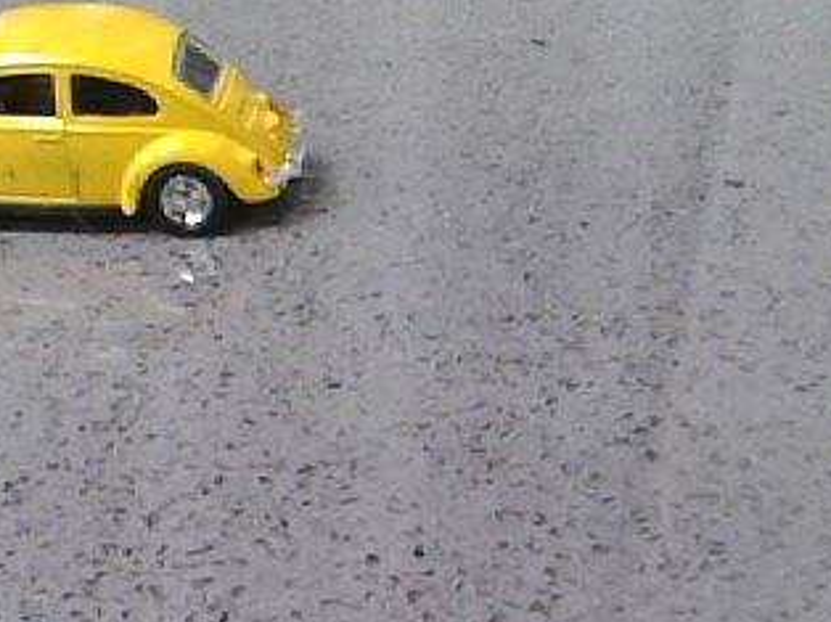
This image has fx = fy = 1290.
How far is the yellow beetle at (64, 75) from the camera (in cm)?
29.5
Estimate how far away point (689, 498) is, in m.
0.215
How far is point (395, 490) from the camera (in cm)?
21.9
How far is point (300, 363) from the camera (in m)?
0.252
